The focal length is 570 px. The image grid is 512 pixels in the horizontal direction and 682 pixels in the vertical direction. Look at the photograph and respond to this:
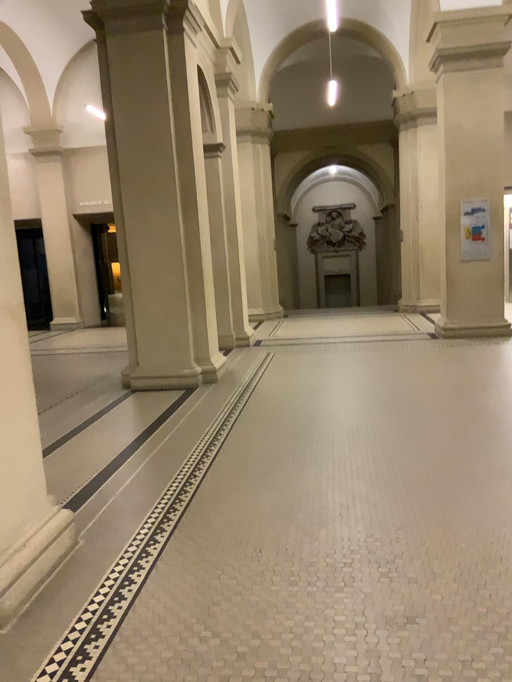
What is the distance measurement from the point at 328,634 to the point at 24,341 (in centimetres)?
187

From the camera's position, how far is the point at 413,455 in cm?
390

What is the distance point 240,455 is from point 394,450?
3.62 feet

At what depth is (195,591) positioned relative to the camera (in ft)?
8.13

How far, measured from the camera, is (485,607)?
88.7 inches

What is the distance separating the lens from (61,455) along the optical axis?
14.1 ft

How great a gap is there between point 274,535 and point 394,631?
89 cm

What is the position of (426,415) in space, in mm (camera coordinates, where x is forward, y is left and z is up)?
(4734, -1432, -685)

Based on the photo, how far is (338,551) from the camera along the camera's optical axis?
8.95 feet

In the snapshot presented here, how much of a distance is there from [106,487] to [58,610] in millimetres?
1267

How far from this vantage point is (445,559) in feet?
8.54

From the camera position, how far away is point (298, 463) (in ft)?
12.8

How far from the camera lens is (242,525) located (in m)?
3.06

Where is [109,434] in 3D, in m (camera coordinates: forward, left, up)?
(4.75, 1.22, -0.84)

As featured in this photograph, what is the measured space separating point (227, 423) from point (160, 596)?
243 centimetres

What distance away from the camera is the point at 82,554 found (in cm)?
287

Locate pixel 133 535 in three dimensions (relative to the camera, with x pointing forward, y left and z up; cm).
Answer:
(302, 65, -107)
